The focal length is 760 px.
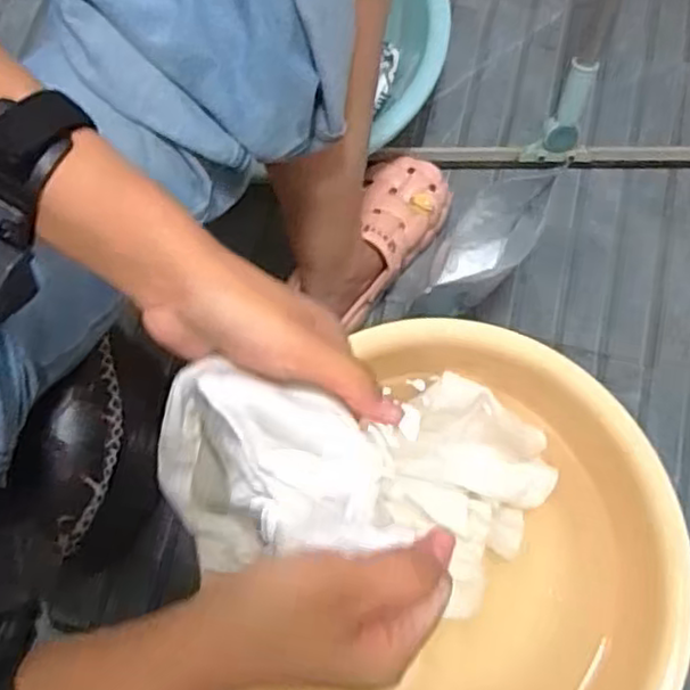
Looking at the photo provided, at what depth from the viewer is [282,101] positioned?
1.539 feet

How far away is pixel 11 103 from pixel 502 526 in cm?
45.8

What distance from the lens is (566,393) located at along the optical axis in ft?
1.787

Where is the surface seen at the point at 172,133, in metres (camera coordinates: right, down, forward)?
(-0.105, -0.129, 0.442)

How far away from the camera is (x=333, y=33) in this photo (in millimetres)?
466

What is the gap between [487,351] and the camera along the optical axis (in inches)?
21.69

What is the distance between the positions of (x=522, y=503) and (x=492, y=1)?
0.638 meters

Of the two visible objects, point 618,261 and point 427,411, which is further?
point 618,261

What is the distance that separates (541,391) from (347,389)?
0.274 metres

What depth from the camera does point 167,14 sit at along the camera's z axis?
0.423 metres

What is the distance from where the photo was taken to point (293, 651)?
29.0 cm

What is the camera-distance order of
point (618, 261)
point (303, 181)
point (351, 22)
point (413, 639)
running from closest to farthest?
point (413, 639), point (351, 22), point (303, 181), point (618, 261)

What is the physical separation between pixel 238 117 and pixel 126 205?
163mm

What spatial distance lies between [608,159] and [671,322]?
196mm

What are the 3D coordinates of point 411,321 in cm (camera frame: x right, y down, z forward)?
(4.7, -2.0, 54.8)

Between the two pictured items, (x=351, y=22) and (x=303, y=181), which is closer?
(x=351, y=22)

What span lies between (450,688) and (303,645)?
1.054 feet

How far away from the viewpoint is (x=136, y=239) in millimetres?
312

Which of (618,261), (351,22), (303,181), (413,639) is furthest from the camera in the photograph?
(618,261)

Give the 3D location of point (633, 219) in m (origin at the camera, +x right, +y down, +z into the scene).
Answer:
(0.329, -0.148, 0.867)

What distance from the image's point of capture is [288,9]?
444 mm

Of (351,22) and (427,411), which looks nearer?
(351,22)

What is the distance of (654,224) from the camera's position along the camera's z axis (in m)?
0.869
